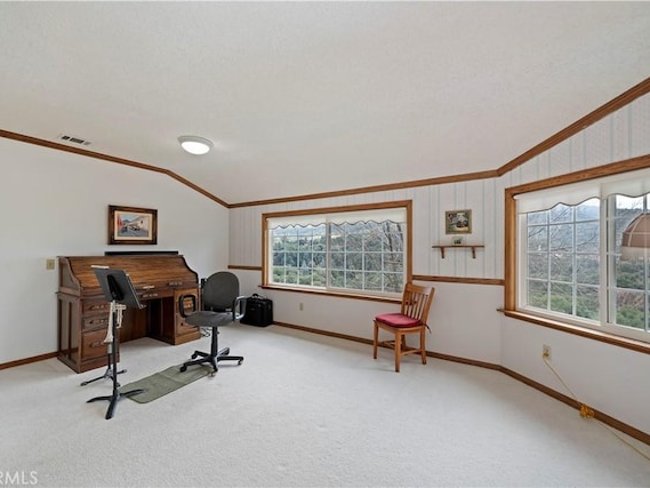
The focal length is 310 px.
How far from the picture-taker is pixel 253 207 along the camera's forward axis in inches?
210

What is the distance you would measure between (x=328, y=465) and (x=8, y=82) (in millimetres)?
3452

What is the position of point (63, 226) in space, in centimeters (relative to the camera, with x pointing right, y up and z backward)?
(-305, 20, -348)

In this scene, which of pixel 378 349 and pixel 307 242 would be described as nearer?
pixel 378 349

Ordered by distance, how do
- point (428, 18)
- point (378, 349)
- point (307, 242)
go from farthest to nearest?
point (307, 242) > point (378, 349) > point (428, 18)

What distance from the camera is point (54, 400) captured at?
96.0 inches

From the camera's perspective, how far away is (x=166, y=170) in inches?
177

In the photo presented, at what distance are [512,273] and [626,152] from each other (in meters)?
1.40

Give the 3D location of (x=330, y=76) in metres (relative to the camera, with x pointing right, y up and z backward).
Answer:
(0.04, 1.15, -2.12)

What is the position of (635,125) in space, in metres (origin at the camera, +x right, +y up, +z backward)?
(2.02, 0.77, -2.10)

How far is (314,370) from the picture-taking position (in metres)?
3.18

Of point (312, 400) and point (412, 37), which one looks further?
point (312, 400)

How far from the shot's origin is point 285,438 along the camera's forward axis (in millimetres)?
2051

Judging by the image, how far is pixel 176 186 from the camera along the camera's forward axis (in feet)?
15.4

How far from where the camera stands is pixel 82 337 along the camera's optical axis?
3.01m

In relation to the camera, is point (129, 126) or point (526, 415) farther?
point (129, 126)

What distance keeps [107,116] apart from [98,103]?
250 mm

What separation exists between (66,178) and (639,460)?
555 cm

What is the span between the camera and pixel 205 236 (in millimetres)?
5171

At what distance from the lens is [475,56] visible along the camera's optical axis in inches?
74.3

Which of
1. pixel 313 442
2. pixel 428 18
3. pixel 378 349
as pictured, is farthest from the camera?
pixel 378 349

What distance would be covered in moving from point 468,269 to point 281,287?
2802 mm

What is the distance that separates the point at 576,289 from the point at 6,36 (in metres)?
4.45
